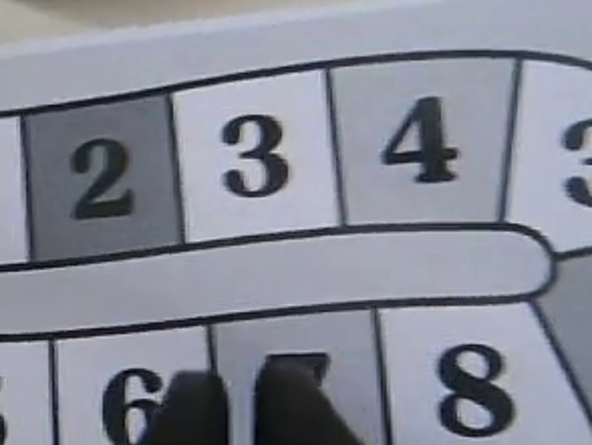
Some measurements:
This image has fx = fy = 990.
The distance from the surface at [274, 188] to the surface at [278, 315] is 0.035 m.
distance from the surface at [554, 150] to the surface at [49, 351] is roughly 0.149 m
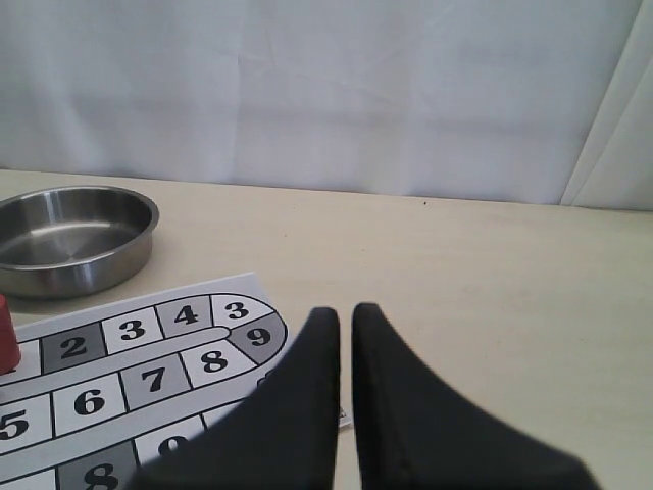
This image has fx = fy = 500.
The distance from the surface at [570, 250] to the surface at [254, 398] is 0.619 m.
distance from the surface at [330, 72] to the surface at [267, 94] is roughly 0.088 m
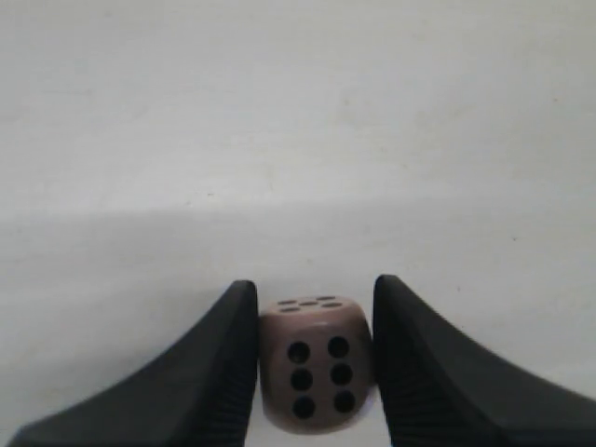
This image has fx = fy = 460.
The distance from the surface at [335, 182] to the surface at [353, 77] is 0.051 m.
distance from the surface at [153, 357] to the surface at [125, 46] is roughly 0.128 m
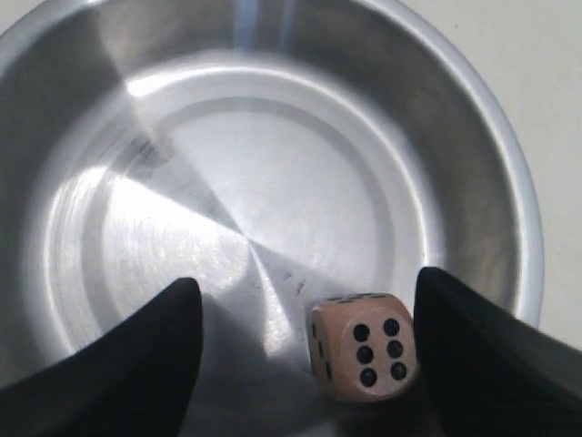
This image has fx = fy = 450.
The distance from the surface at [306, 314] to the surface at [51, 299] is 0.088 m.
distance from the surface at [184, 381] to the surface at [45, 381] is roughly 0.039 m
